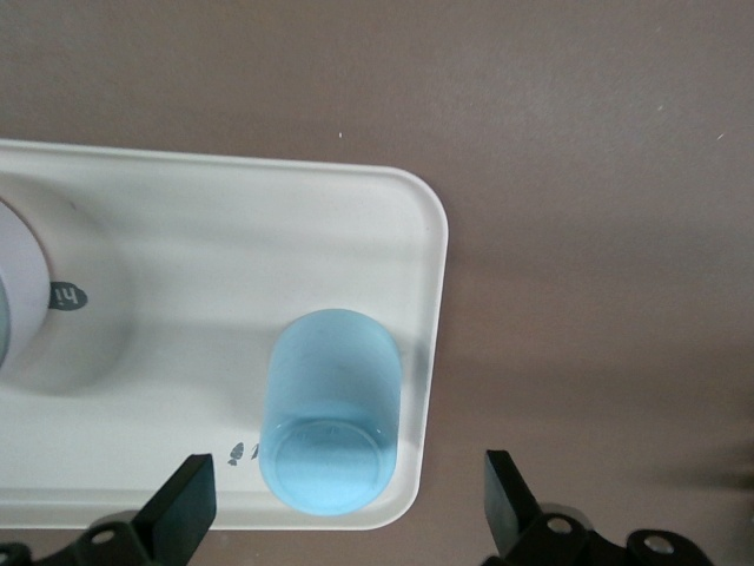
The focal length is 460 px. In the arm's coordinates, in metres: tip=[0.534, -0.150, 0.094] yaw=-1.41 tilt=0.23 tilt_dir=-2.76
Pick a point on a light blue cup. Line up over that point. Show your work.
Light blue cup: pixel (328, 445)
Where the gripper would land: (352, 447)
Offset right in the picture: about -0.009 m
Offset up in the picture: about 0.001 m
Picture right, in the arm's axes = (cos(yaw), sin(yaw)) = (cos(-1.41), sin(-1.41)) = (0.160, -0.987)
Picture up, in the arm's axes = (-sin(yaw), cos(yaw)) = (0.987, 0.160)
Move = offset right * picture right + offset up * picture up = -0.009 * (0.160, -0.987) + 0.001 * (0.987, 0.160) = (0.000, 0.009) m
Target = tip + move = (0.534, -0.150) + (0.000, 0.009) = (0.534, -0.141) m
Distance to move = sqrt(0.000^2 + 0.009^2) = 0.009 m
Lined up to begin with (within 0.02 m)? 0.009 < 0.02, so yes
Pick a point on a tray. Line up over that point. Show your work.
Tray: pixel (184, 258)
Where the gripper would land: (352, 447)
Offset right in the picture: about -0.086 m
Offset up in the picture: about 0.053 m
Picture right, in the arm's axes = (cos(yaw), sin(yaw)) = (cos(-1.41), sin(-1.41)) = (0.160, -0.987)
Picture up, in the arm's axes = (-sin(yaw), cos(yaw)) = (0.987, 0.160)
Move = offset right * picture right + offset up * picture up = -0.086 * (0.160, -0.987) + 0.053 * (0.987, 0.160) = (0.039, 0.093) m
Target = tip + move = (0.534, -0.150) + (0.039, 0.093) = (0.573, -0.057) m
Distance to move = sqrt(0.039^2 + 0.093^2) = 0.101 m
Lined up to begin with (within 0.02 m)? 0.101 >= 0.02, so no
